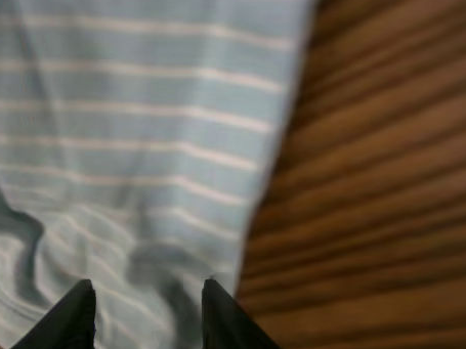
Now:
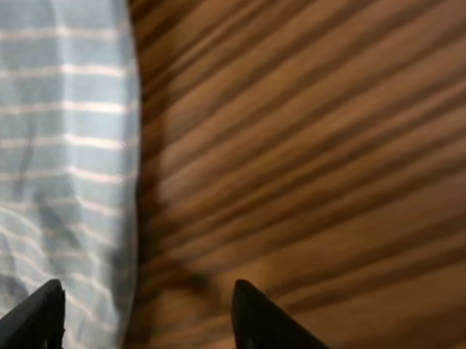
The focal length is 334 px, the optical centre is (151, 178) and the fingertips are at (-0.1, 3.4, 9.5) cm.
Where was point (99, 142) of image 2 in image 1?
[225, 158]
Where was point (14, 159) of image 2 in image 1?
[123, 162]
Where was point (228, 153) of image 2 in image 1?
[358, 185]
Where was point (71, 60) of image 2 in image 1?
[216, 64]
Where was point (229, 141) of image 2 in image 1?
[363, 173]
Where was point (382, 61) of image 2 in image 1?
out of view
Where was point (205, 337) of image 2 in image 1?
out of view
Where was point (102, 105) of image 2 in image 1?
[241, 120]
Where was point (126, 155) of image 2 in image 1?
[255, 177]
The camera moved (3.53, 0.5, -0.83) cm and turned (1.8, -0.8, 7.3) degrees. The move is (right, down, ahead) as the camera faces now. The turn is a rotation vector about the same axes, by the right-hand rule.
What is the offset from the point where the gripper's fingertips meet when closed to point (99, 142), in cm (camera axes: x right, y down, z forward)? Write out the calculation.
In image 1: (225, 158)
Lens distortion: small
Corrected for the turn = (225, 158) rotated by (-1.8, 0.8, -7.3) degrees = (227, 159)
Parallax in x = 227 − 99 = 128 px
Pixels from centre = 227 − 151 = 76 px
Depth = (focal length × move right − pixels from centre × move ahead) / parallax = (334 × 3.53 − 76 × (-0.83)) / 128 = (1179.02 − (-63.08)) / 128 = 1242.1 / 128 = 9.7 cm
Right of the camera = (x − centre x) × depth / focal length = (99 − 151) × 9.7 / 334 = -1.5 cm
Down from the camera = (y − centre y) × depth / focal length = (142 − 178) × 9.7 / 334 = -1.0 cm
From the fingertips = (right, down, depth) − fingertips = (-1.5, -1.0, 9.7) − (-0.1, 3.4, 9.5) = (-1.4, -4.4, 0.2) cm
Between the fingers? no
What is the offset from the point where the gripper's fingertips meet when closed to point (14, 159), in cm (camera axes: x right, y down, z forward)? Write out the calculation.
In image 1: (123, 162)
Lens distortion: small
Corrected for the turn = (123, 162) rotated by (-1.8, 0.8, -7.3) degrees = (127, 176)
Parallax in x = 127 − 14 = 113 px
Pixels from centre = 127 − 151 = -24 px
Depth = (focal length × move right − pixels from centre × move ahead) / parallax = (334 × 3.53 − (-24) × (-0.83)) / 113 = (1179.02 − 19.92) / 113 = 1159.1 / 113 = 10.3 cm
Right of the camera = (x − centre x) × depth / focal length = (14 − 151) × 10.3 / 334 = -4.2 cm
Down from the camera = (y − centre y) × depth / focal length = (159 − 178) × 10.3 / 334 = -0.6 cm
From the fingertips = (right, down, depth) − fingertips = (-4.2, -0.6, 10.3) − (-0.1, 3.4, 9.5) = (-4.1, -4.0, 0.8) cm
Between the fingers? no
